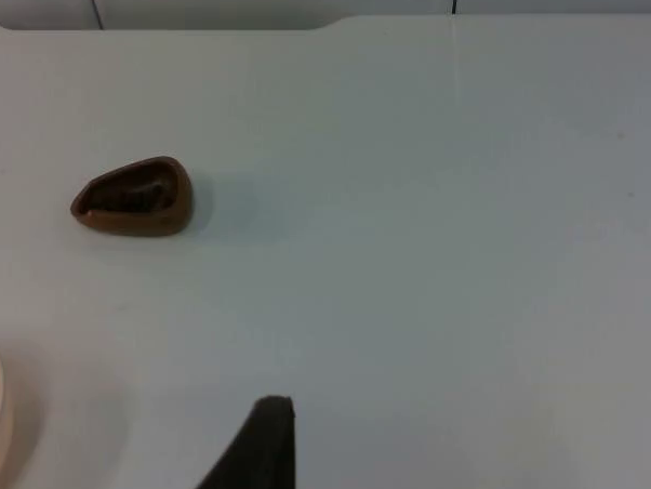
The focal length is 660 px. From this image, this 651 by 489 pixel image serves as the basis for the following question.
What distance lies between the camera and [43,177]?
0.58 meters

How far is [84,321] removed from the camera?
475 millimetres

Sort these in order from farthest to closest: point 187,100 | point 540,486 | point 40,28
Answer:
point 40,28, point 187,100, point 540,486

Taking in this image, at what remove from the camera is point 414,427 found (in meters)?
0.41

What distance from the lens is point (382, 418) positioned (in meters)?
0.41

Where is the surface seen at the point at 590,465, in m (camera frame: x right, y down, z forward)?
(0.156, 0.130, 0.389)

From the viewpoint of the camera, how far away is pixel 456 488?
38.2cm

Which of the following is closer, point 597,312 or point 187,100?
point 597,312

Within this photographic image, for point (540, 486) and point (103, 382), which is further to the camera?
point (103, 382)

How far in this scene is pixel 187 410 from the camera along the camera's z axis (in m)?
0.42

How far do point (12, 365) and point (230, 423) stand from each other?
0.531 feet

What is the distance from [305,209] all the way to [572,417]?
0.25m

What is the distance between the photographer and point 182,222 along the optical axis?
0.52m

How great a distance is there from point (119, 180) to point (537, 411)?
366mm

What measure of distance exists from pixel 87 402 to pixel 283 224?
0.20 m

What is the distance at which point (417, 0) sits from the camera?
72.3 centimetres

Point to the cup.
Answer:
(133, 196)

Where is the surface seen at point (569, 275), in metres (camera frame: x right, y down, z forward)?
(0.178, 0.023, 0.485)
